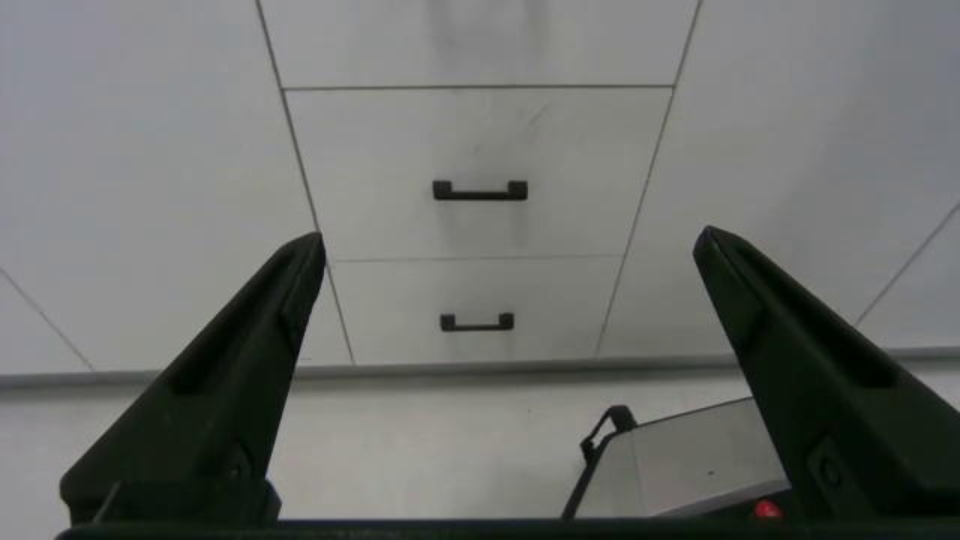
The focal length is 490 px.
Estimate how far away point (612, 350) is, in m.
0.747
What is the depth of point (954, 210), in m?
0.593
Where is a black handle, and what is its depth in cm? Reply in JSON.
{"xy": [515, 194], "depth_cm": 52.6}
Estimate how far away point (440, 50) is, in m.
0.438
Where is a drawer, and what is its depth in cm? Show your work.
Pixel: (564, 140)
Edge pixels: (307, 176), (646, 172)
Apparent size = sqrt((646 - 307)^2 + (176 - 172)^2) = 339 px
Actual size: about 36.6 cm
Distance from the camera = focal length * actual size / apparent size = 490 * 36.6 / 339 = 52.9 cm
